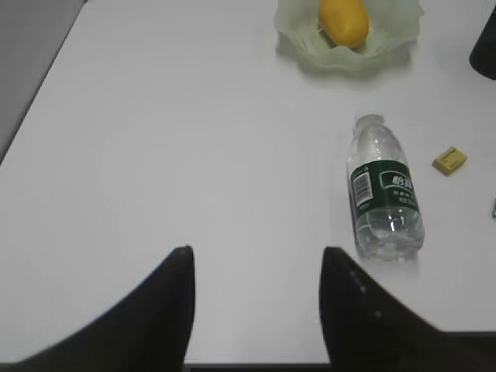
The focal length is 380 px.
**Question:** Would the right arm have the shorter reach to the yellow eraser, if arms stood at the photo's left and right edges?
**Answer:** Yes.

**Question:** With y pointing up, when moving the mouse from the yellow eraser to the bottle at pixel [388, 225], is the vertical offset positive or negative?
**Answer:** Negative.

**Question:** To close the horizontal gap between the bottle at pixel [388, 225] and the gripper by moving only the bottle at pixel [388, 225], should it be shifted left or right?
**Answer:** Left.

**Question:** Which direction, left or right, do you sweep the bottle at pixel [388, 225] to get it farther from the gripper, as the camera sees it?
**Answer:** Right.

